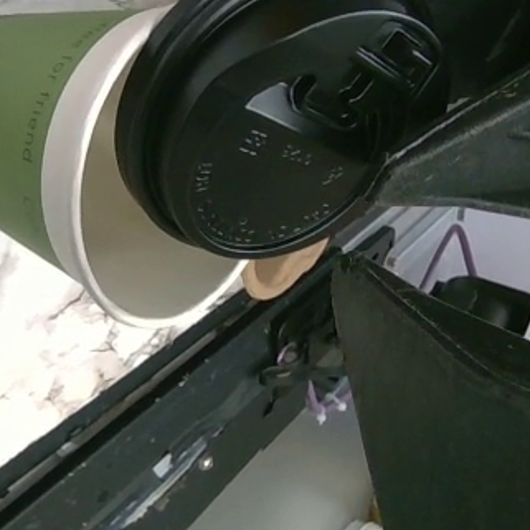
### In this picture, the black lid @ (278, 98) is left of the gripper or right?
right

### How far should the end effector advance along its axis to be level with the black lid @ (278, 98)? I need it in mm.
24

